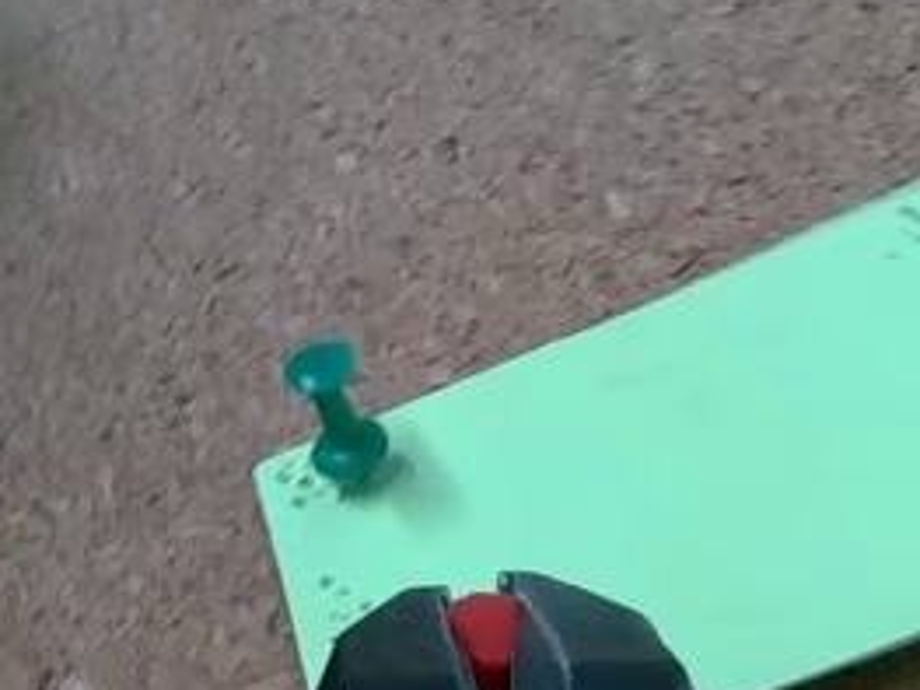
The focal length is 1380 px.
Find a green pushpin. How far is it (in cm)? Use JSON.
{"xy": [337, 425], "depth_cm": 12.8}
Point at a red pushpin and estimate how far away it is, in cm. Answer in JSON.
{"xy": [477, 635], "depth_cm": 9.6}
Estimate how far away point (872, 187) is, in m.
0.140
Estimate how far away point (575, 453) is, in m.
0.122
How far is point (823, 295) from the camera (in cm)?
13.1
